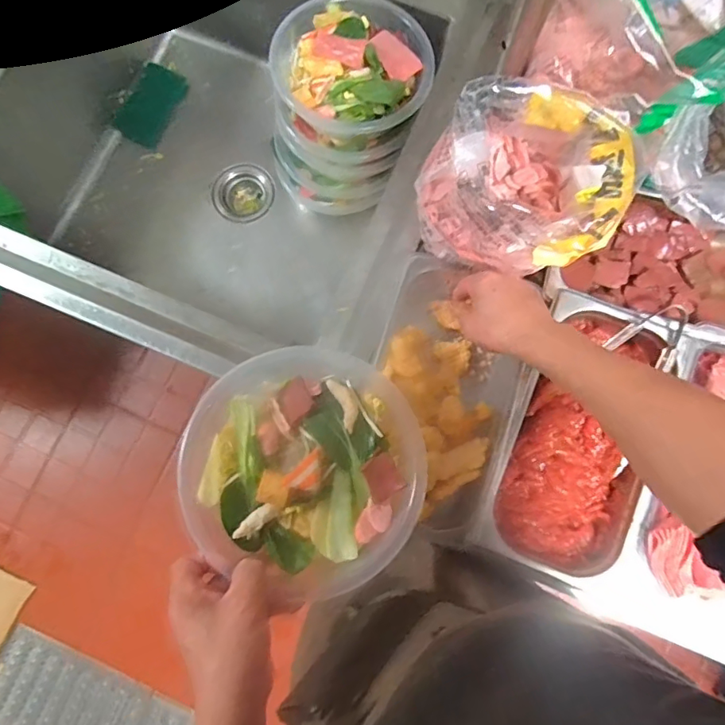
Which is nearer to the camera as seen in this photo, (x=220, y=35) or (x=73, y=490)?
(x=220, y=35)

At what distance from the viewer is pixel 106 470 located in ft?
5.082

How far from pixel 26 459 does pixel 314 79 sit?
1278mm

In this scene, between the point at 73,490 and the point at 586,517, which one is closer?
the point at 586,517

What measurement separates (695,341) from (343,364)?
0.423 m

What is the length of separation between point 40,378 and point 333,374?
123.5 cm

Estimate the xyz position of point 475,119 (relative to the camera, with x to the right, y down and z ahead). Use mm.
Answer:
(109, -233, 494)

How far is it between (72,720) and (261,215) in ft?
4.355

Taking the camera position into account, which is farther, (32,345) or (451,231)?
(32,345)

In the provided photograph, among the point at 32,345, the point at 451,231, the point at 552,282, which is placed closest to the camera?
the point at 451,231

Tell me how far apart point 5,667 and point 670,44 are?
1876 millimetres

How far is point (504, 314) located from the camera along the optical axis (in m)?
0.520

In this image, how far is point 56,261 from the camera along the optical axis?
0.675 m

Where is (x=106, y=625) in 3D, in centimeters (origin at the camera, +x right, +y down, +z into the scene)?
(-73.2, 75.0, 146.8)

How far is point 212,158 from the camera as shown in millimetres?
1054

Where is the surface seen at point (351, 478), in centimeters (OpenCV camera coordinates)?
(-1.0, 11.0, 48.7)

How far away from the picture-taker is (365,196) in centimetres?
87.7

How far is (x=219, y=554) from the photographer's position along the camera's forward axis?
46.4cm

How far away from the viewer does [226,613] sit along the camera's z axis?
0.395 m

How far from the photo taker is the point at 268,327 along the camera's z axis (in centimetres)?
93.1

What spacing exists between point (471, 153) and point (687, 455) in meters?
0.325

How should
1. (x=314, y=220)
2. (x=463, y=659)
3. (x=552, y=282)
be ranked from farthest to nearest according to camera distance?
(x=314, y=220) → (x=552, y=282) → (x=463, y=659)

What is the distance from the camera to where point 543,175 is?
23.65 inches
